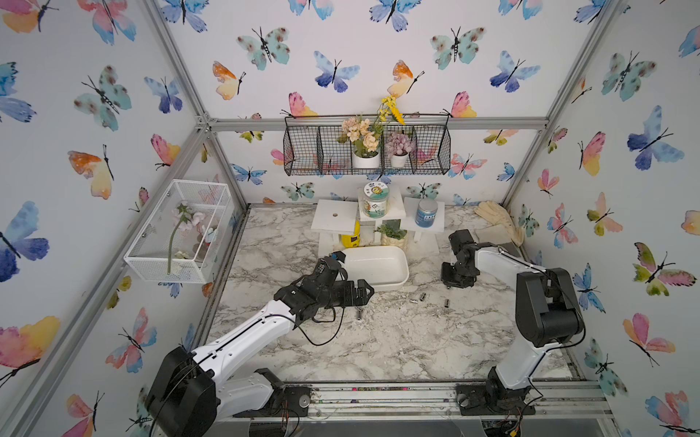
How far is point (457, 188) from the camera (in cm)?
118.5
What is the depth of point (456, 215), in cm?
120.6
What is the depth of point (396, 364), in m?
0.82
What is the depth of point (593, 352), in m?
0.80
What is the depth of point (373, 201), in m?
0.83
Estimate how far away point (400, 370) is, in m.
0.81
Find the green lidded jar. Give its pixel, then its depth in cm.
(375, 193), 83.0 cm
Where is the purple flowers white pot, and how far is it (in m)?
(398, 146), 0.912 m
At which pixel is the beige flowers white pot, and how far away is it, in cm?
(365, 153), 94.3 cm
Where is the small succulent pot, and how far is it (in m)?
(390, 237), 0.996 m
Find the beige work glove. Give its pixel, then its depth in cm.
(493, 211), 120.5 cm
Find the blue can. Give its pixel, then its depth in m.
(427, 208), 0.899 m
